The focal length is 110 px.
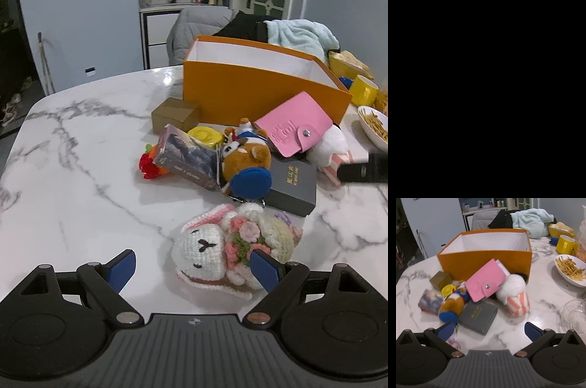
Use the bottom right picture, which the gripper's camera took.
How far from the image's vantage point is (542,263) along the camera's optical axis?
1.332 feet

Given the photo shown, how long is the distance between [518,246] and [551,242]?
258mm

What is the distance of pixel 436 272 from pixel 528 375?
20.47 inches

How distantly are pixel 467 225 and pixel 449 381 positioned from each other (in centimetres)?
207.5

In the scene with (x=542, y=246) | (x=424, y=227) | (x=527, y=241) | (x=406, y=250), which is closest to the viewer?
(x=527, y=241)

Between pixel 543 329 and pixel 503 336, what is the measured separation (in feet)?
0.329

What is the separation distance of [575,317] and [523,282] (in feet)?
0.618

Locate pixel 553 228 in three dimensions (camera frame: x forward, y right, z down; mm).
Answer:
(501, 384, -399)

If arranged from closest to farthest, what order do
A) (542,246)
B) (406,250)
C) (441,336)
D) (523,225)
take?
(441,336) → (542,246) → (523,225) → (406,250)

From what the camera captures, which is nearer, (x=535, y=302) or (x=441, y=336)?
(x=441, y=336)

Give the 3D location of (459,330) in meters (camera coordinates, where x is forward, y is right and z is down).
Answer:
(0.266, -0.082, 0.097)

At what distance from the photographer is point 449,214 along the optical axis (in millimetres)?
1352

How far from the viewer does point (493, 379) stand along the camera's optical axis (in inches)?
1.44

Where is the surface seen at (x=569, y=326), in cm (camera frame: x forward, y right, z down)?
(22.6, 21.0, 8.6)

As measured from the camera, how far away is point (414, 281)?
45.0 centimetres

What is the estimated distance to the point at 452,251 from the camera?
39.5 centimetres

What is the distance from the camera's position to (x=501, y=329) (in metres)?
0.256

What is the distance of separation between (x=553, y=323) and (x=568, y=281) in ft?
0.521

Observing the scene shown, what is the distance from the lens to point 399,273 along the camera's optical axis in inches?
75.86

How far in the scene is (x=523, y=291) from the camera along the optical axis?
25.3 cm

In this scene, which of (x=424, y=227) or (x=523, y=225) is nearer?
(x=523, y=225)

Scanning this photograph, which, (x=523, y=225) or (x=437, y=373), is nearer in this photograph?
(x=437, y=373)

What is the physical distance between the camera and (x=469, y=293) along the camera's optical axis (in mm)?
279
